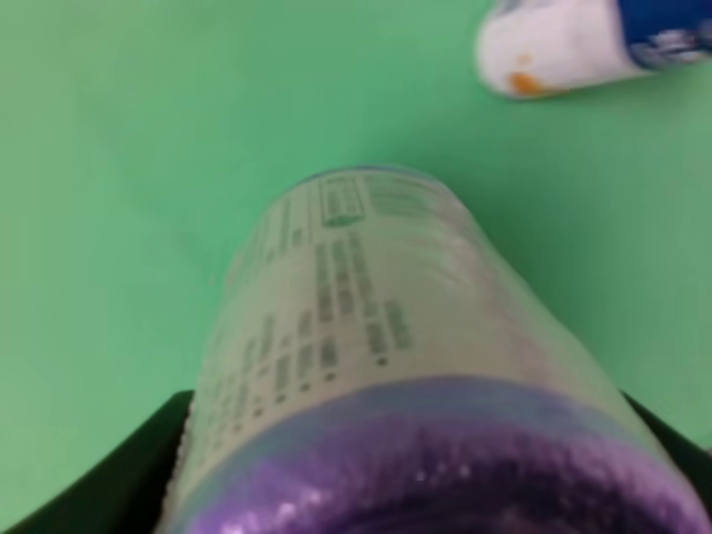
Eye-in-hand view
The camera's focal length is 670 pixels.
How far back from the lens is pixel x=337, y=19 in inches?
About 12.9 inches.
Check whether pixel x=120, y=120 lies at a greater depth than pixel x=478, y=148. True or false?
False.
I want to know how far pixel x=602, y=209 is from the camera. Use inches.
About 15.5 inches.
